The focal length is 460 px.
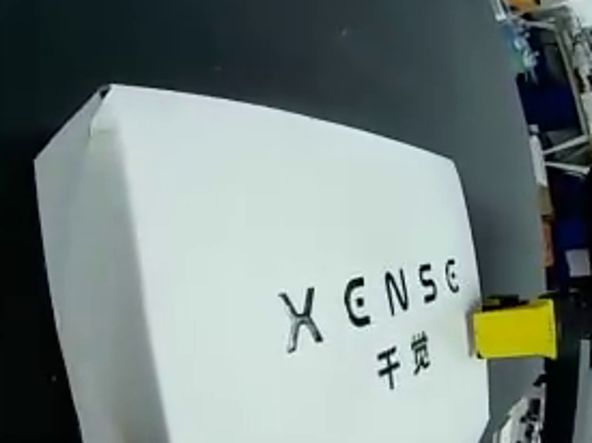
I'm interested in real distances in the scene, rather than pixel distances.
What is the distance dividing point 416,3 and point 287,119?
0.995ft

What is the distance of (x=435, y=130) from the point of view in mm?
325

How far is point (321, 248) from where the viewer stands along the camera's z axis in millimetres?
129

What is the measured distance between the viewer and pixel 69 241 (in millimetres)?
101

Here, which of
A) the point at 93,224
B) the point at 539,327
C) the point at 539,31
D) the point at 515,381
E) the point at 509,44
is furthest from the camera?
the point at 539,31

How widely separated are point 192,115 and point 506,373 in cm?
42.9

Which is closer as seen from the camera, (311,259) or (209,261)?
(209,261)

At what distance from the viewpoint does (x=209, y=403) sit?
0.298 feet

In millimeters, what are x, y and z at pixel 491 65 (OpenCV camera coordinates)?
(255, -209, 527)

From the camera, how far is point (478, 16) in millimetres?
552

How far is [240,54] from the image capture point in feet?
0.60

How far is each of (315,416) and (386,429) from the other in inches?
1.55

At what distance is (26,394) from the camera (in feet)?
0.33

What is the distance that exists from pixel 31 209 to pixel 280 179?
0.07 meters

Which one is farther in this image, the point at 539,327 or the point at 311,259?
the point at 539,327

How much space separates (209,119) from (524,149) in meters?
0.59

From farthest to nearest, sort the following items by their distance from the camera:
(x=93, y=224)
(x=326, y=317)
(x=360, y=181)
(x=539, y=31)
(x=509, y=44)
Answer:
1. (x=539, y=31)
2. (x=509, y=44)
3. (x=360, y=181)
4. (x=326, y=317)
5. (x=93, y=224)

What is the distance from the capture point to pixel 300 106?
206 mm

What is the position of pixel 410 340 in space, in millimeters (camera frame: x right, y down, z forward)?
(42, 41, 157)

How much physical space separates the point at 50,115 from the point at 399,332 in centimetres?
13.3

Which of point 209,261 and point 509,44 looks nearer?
point 209,261

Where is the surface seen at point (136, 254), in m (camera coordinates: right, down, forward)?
(-0.032, 0.006, 0.088)

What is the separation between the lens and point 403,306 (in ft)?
0.52
